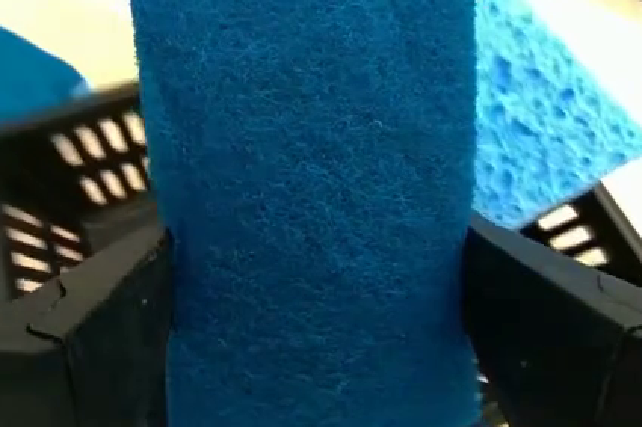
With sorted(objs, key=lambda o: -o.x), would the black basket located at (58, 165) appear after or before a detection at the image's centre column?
after

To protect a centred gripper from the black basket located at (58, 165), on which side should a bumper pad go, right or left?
left

